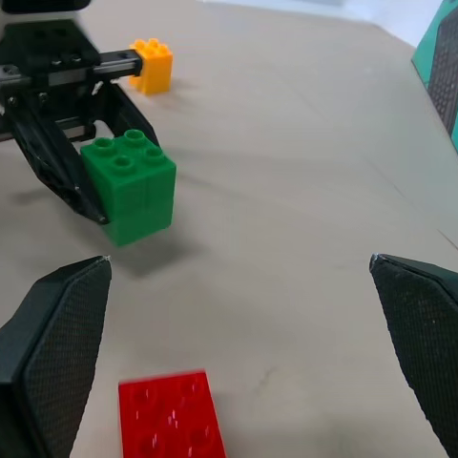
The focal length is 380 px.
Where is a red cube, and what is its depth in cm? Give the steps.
Position in the image: (167, 414)
Opposite edges: (119, 420), (216, 413)
Size in pixels = √((216 − 119)² + (420 − 413)²) = 97 px
True size ≈ 3.2 cm
Distance = focal length × true size / size in pixels = 380 × 3.2 / 97 = 12.5 cm
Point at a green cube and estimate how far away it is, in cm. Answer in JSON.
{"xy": [127, 185], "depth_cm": 15.9}
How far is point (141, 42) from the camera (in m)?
0.346
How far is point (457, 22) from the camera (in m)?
0.461
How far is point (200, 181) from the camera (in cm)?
27.8
